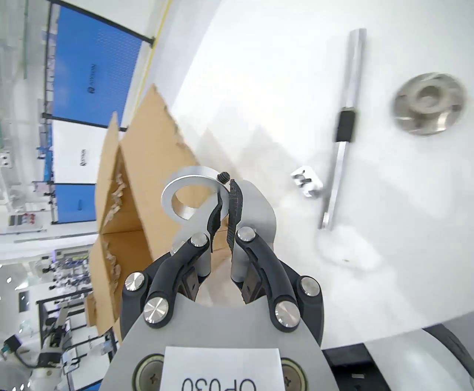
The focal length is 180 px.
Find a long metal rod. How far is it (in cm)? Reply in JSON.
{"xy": [342, 126], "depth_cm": 18.2}
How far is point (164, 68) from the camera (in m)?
1.972
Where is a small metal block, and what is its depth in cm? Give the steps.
Pixel: (306, 181)
Edges: (298, 168), (318, 196)
Apparent size = √((318 - 298)² + (196 - 168)²) = 34 px
Actual size ≈ 4.5 cm
Depth = focal length · actual size / apparent size = 180 · 4.5 / 34 = 23.8 cm
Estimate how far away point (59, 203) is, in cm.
349.4
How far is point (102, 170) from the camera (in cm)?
43.5
